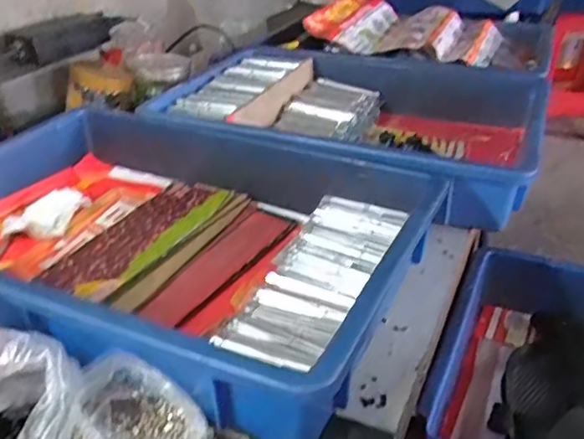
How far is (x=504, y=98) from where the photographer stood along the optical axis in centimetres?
76.1

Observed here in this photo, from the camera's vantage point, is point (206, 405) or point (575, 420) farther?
point (575, 420)

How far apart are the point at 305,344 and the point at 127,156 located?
0.371 m

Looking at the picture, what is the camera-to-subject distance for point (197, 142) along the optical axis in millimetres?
615

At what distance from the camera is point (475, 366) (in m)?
0.574

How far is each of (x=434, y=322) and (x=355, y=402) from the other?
115mm

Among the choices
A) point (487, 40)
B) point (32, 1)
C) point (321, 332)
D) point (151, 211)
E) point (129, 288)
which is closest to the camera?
point (321, 332)

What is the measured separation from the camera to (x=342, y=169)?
0.529 meters

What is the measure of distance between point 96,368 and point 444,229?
35.1cm

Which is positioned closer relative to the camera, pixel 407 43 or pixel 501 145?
pixel 501 145

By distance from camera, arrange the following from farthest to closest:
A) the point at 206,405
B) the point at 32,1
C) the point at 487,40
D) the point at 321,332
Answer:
the point at 487,40 > the point at 32,1 > the point at 321,332 > the point at 206,405

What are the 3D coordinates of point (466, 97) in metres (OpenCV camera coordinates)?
(0.248, -0.173, 0.791)

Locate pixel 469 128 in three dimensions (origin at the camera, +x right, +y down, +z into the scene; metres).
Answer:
(0.234, -0.120, 0.732)

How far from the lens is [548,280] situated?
60.1 cm

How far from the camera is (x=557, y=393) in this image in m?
0.524

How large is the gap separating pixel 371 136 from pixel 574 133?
1.999 metres

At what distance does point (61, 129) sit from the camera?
61.5 cm

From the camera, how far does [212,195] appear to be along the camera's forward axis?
0.581m

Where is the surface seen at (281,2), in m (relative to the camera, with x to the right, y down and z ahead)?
(-0.028, -0.572, 1.464)

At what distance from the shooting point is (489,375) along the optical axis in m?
0.555

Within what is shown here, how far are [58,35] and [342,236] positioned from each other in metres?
0.466

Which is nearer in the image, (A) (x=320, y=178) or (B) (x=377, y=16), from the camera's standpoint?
(A) (x=320, y=178)

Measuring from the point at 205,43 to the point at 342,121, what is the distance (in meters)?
0.440
